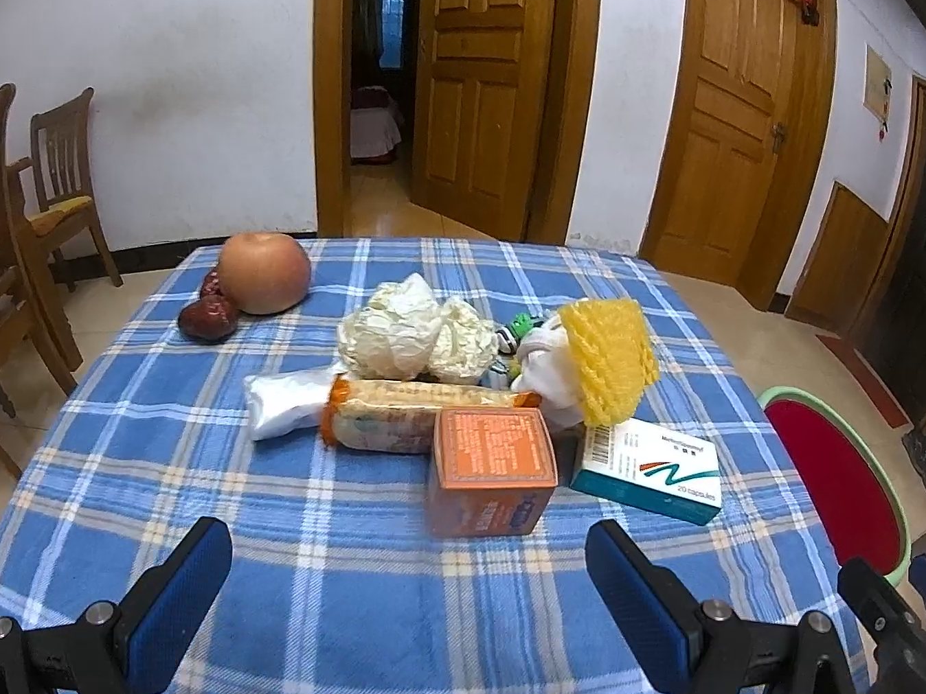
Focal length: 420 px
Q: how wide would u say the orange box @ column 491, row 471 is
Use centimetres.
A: That'd be about 5.3 cm.
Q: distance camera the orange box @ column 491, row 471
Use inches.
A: That's 6.5 in.
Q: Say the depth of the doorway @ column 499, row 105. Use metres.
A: The camera is 1.491 m from the doorway @ column 499, row 105.
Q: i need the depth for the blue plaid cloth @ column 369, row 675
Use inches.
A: Maybe 5.6 in.
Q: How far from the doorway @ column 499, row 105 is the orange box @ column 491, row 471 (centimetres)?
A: About 190.1 cm.
